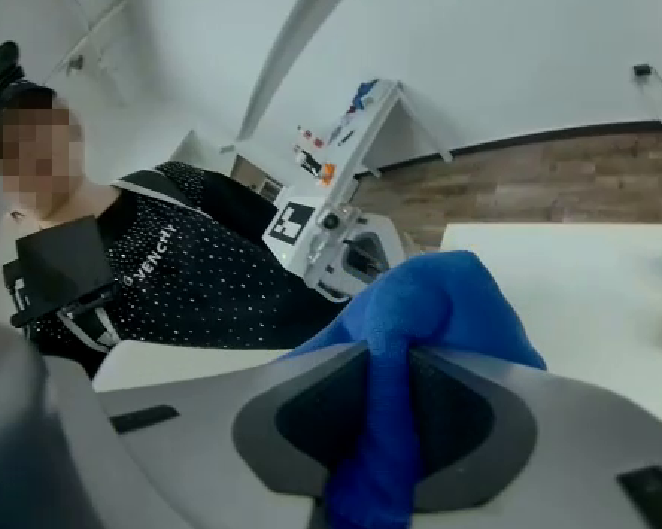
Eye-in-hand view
Input: closer one? the point at (522,136) / the cloth @ (422,325)
Output: cloth @ (422,325)
Input: Looking at this photo, what's the depth of the point at (324,374)? Measure in millimeters. Number only.
Output: 79
Input: Depth of the point at (445,136) from the viewer? Measure in millimeters. Number only.
Output: 1334
Input: Distance of the point at (398,85) from the lens? Measure in millimeters. Number only.
Output: 1150
Input: Tell me the distance from the camera to the point at (559,69). Measure in millimeters. Number only.
Output: 465
